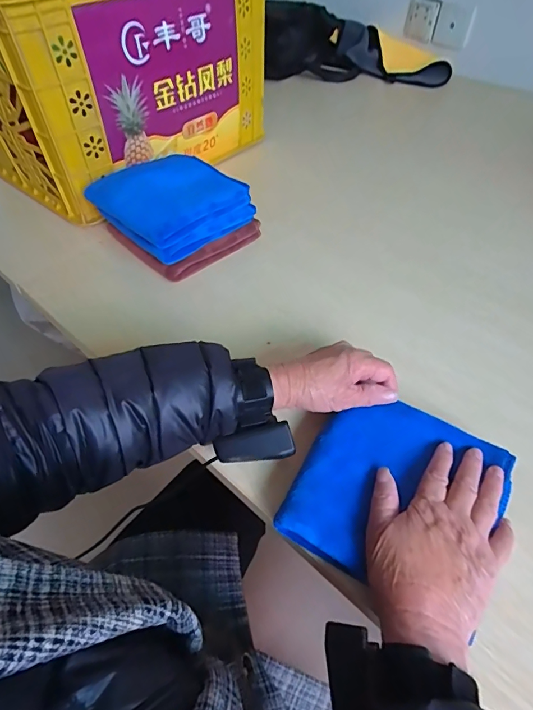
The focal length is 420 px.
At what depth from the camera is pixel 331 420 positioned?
15.91 inches

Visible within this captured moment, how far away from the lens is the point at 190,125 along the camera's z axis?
2.543 ft

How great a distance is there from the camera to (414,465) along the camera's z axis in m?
0.379

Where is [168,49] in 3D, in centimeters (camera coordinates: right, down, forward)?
(-15.7, -49.1, 67.7)

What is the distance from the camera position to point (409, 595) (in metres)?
0.283

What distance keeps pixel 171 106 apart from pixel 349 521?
713 millimetres

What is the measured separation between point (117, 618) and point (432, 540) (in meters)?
0.231

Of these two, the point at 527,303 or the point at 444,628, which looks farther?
the point at 527,303

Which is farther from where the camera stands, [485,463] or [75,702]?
[485,463]

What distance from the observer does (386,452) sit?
38.3 cm

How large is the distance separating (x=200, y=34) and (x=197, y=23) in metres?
0.016

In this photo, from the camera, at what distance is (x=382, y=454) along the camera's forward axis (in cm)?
38.2

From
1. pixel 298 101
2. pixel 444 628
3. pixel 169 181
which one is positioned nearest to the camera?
pixel 444 628

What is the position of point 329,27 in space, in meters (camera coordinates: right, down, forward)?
(0.207, -1.083, 1.393)

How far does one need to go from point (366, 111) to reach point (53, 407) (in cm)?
134.3

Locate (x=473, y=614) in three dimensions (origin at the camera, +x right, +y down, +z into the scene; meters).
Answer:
(0.144, 0.180, 0.292)

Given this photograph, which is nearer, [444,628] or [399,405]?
[444,628]

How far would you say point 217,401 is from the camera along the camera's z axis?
34.5 cm

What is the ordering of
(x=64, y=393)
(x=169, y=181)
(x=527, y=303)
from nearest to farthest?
(x=64, y=393) → (x=527, y=303) → (x=169, y=181)

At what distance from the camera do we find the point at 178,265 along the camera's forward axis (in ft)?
1.937

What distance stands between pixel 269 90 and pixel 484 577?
1.394 meters

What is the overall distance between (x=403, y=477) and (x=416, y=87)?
1.310 metres

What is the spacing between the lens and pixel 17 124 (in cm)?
65.6
